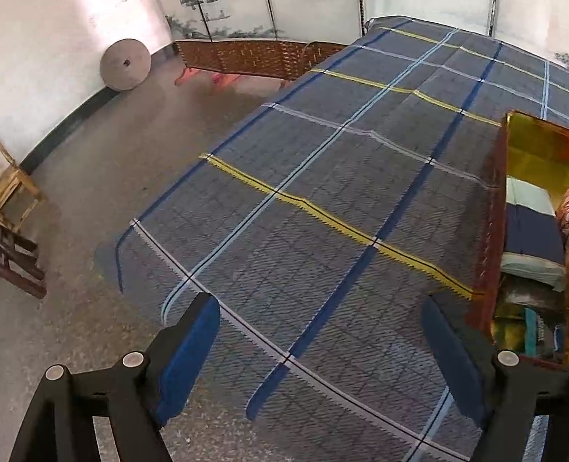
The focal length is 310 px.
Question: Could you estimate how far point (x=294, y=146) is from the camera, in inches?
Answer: The camera is 12.1 inches from point (x=294, y=146).

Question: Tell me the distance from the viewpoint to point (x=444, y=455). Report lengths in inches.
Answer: 5.0 inches, roughly.

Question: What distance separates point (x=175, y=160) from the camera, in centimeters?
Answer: It's about 143.6 centimeters away.

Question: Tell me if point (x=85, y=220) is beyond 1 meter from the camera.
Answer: Yes

